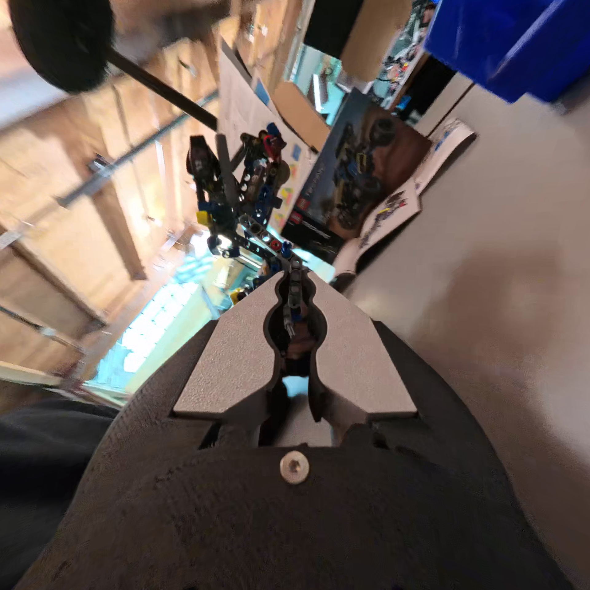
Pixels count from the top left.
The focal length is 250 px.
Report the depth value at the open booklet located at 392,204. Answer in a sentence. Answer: From where the picture was taken, the open booklet located at 392,204 is about 35.8 cm away.
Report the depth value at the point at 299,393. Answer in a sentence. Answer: From where the picture was taken, the point at 299,393 is about 35.4 cm away.
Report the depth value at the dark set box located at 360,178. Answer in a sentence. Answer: From where the picture was taken, the dark set box located at 360,178 is about 40.0 cm away.
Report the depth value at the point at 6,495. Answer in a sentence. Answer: From where the picture was taken, the point at 6,495 is about 19.5 cm away.
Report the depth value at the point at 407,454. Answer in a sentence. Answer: From where the picture was taken, the point at 407,454 is about 5.5 cm away.
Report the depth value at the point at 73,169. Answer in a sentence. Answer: From where the picture was taken, the point at 73,169 is about 293.5 cm away.
